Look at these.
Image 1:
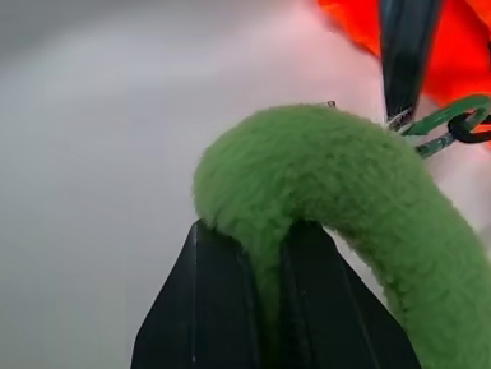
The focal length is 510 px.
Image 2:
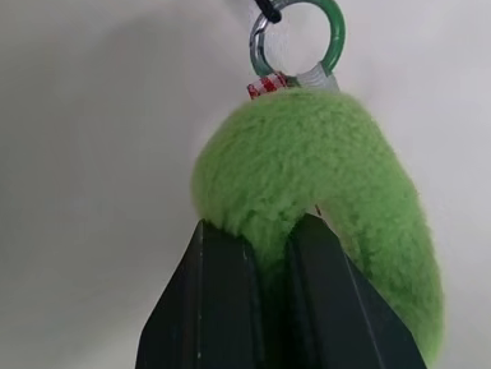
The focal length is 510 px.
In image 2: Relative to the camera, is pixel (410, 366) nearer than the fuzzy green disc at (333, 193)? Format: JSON {"answer": true}
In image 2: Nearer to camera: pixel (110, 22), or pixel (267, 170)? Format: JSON {"answer": "pixel (267, 170)"}
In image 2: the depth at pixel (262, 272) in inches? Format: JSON {"answer_in": 3.1}
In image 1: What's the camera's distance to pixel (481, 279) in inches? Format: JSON {"answer_in": 3.4}
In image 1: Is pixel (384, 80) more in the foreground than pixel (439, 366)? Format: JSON {"answer": false}
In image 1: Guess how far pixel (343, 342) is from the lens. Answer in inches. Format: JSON {"answer_in": 2.5}
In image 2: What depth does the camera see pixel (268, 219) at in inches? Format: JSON {"answer_in": 3.2}
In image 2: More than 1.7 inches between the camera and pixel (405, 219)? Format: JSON {"answer": true}
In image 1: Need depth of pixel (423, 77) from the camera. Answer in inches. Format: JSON {"answer_in": 5.3}
